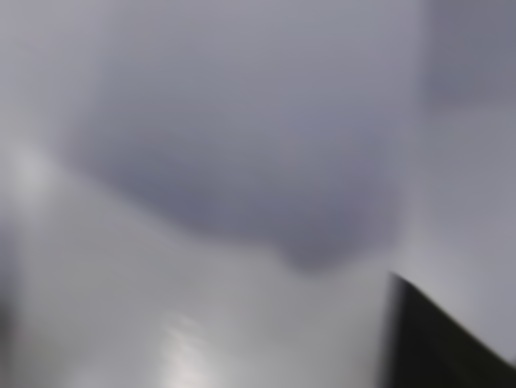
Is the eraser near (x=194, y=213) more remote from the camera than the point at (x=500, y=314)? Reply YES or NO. NO
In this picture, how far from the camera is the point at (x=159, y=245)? 10.0cm
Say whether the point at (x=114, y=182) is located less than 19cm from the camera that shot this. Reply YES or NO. YES
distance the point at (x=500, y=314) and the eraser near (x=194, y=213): 17.6cm
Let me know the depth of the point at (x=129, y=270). 10.1cm
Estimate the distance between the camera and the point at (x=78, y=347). 10.5cm
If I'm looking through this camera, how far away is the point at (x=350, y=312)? 10.7cm
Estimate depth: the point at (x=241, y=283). 10.3cm
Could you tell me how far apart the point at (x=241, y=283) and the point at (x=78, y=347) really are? 2.6cm
